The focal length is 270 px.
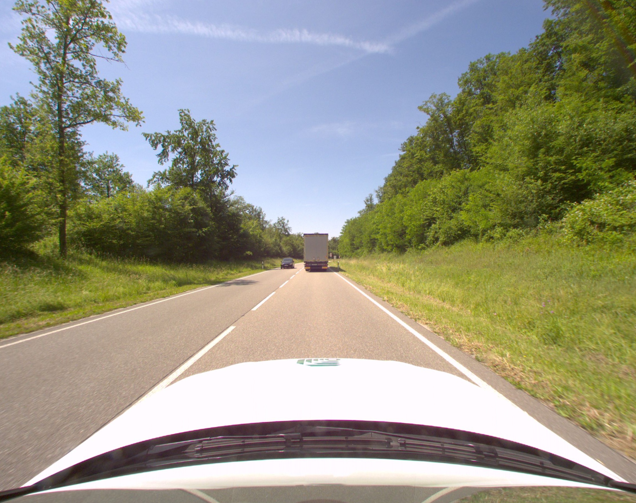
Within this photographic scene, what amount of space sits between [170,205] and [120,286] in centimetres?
1364

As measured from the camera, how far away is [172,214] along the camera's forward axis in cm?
2632

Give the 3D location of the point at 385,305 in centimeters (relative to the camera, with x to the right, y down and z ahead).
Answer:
(205, 163, 815)

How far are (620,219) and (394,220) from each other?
62.3ft

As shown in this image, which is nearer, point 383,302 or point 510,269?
point 383,302

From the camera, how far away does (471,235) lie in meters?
18.6

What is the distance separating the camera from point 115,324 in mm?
6165

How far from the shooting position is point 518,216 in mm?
14206

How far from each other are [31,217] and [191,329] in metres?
13.3

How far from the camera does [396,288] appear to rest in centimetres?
1314

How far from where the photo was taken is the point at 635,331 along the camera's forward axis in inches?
165

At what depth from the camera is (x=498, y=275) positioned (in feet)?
35.1

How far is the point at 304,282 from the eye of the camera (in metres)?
16.2

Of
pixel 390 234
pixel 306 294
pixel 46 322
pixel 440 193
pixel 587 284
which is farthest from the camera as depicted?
pixel 390 234

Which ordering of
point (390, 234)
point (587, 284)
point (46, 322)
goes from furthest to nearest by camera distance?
1. point (390, 234)
2. point (587, 284)
3. point (46, 322)

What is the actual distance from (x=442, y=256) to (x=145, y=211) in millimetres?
23873

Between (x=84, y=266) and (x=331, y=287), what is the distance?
13554 millimetres

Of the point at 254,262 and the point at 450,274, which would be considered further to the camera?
the point at 254,262

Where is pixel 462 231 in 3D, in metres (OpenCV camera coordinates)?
(10.18, -1.35, 19.15)

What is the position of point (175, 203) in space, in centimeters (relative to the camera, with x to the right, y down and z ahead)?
(-1308, -431, 2459)

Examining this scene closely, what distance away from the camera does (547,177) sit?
14.6 m

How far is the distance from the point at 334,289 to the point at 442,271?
6.20m

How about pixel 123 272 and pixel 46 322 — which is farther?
pixel 123 272
